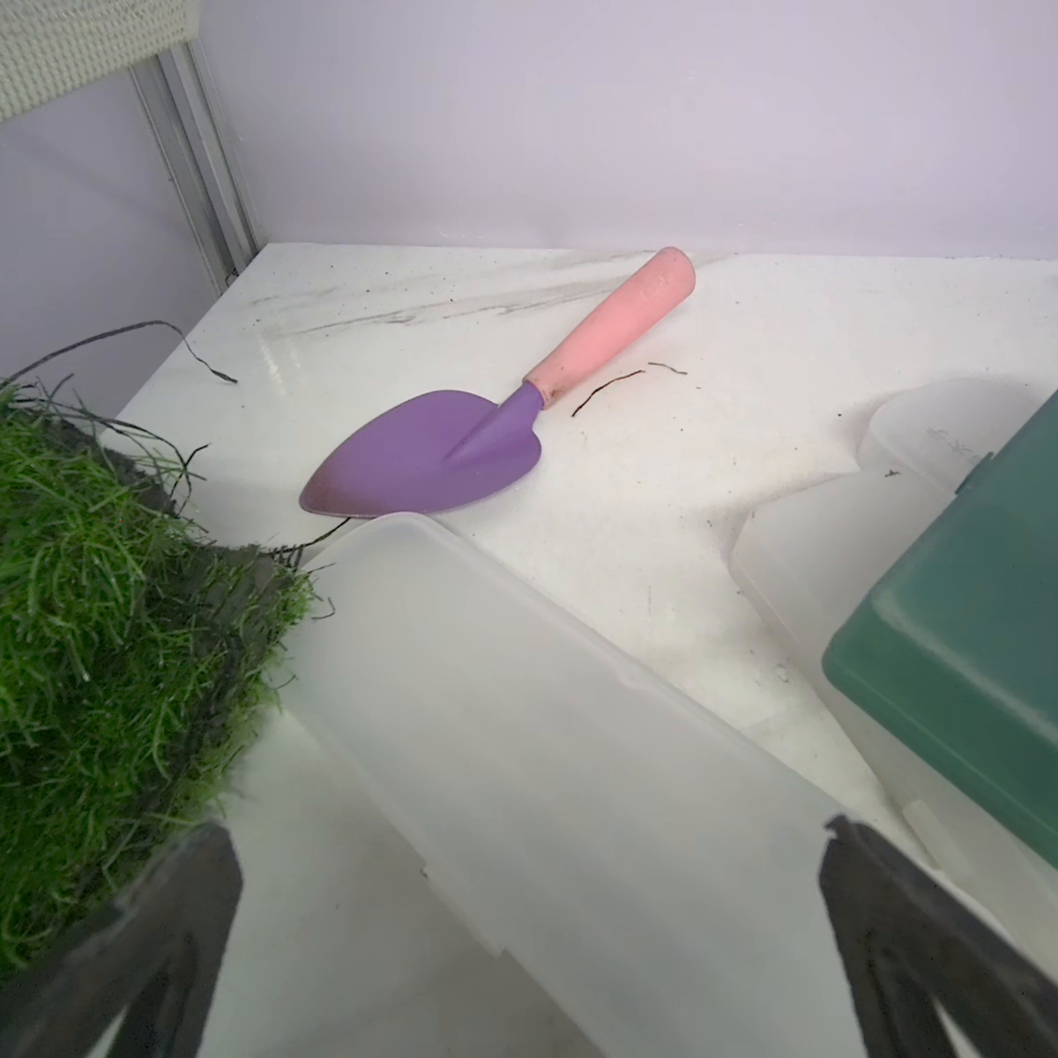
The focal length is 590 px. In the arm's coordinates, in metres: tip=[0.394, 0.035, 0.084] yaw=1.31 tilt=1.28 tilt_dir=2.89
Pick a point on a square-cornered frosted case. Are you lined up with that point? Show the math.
Square-cornered frosted case: at (1056, 648)
Going straight down, the gripper lands at: (552, 964)
Offset right in the image ≈ 0.118 m
Offset up in the image ≈ 0.046 m
Image right, in the arm's axes = (cos(yaw), sin(yaw)) = (cos(1.31), sin(1.31)) = (0.258, 0.966)
Image up, in the arm's axes = (-sin(yaw), cos(yaw)) = (-0.966, 0.258)
Move = offset right * image right + offset up * image up = 0.118 * (0.258, 0.966) + 0.046 * (-0.966, 0.258) = (-0.014, 0.126) m
Goal = tip + move = (0.394, 0.035) + (-0.014, 0.126) = (0.380, 0.161) m
Distance to move = sqrt((-0.014)^2 + 0.126^2) = 0.127 m
Lined up (within 0.02 m)? 0.127 >= 0.02, so no
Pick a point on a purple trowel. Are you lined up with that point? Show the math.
Purple trowel: at (450, 446)
Going straight down, the gripper lands at: (552, 964)
Offset right in the image ≈ -0.040 m
Offset up in the image ≈ 0.170 m
Image right, in the arm's axes = (cos(yaw), sin(yaw)) = (cos(1.31), sin(1.31)) = (0.258, 0.966)
Image up, in the arm's axes = (-sin(yaw), cos(yaw)) = (-0.966, 0.258)
Move = offset right * image right + offset up * image up = -0.040 * (0.258, 0.966) + 0.170 * (-0.966, 0.258) = (-0.175, 0.005) m
Goal = tip + move = (0.394, 0.035) + (-0.175, 0.005) = (0.219, 0.040) m
Distance to move = sqrt((-0.175)^2 + 0.005^2) = 0.175 m
Lined up (within 0.02 m)? 0.175 >= 0.02, so no
